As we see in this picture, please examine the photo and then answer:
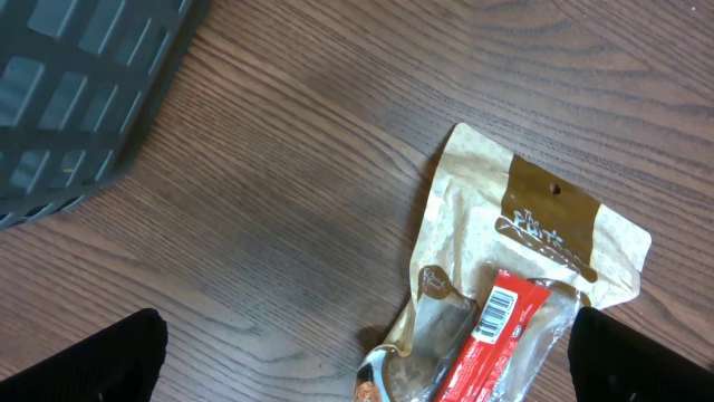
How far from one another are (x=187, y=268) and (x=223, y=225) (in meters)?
0.041

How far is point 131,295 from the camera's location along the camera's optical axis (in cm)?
25.5

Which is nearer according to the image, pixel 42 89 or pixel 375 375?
pixel 42 89

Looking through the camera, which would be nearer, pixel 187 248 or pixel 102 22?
pixel 102 22

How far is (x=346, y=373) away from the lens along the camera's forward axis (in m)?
0.258

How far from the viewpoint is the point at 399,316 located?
0.822ft

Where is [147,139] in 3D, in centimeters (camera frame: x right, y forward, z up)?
(-14.3, 24.4, 4.2)

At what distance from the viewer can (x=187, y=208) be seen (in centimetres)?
24.8

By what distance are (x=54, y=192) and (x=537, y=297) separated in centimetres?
25.7

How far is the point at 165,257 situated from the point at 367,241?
14.2cm

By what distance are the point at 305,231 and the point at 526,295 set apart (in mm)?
142

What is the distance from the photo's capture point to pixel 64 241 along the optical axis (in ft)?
0.827

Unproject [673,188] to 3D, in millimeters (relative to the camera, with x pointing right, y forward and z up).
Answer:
(213, 242, 9)

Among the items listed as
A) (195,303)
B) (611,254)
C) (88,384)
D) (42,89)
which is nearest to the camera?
(88,384)

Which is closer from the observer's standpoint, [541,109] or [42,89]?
[42,89]

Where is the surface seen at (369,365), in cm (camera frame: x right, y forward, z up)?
(0.8, 23.7, -10.7)

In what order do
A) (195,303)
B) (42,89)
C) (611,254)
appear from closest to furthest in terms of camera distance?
(42,89)
(611,254)
(195,303)

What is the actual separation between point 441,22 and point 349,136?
9.5 cm

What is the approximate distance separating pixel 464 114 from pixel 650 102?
12.4 cm

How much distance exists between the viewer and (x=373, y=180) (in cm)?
24.5

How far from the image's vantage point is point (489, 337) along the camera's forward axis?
0.206 m

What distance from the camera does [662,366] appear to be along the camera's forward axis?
65 millimetres

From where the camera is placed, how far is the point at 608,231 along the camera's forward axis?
0.240 metres
